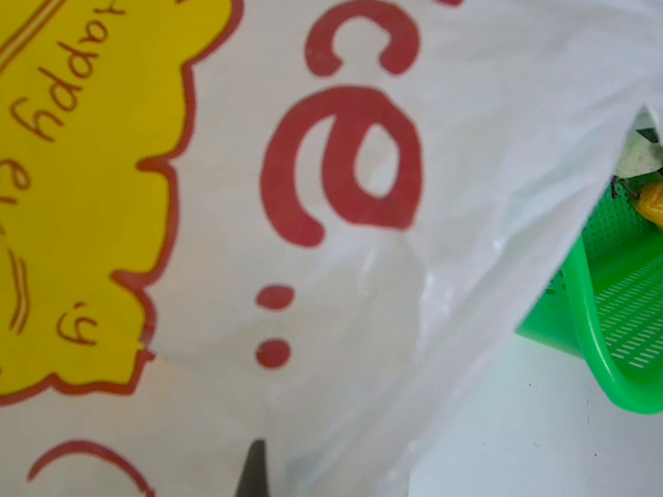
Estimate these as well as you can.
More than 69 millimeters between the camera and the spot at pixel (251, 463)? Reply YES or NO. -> YES.
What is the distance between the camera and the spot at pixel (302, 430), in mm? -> Roughly 86 millimeters from the viewpoint.
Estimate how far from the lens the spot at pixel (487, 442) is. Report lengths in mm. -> The spot at pixel (487, 442) sits about 369 millimeters away.
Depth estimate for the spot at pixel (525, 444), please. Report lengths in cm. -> The depth is 39.3 centimeters.
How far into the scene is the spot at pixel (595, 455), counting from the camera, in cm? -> About 44.3 centimeters.
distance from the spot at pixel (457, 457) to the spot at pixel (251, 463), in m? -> Roughly 0.296 meters.
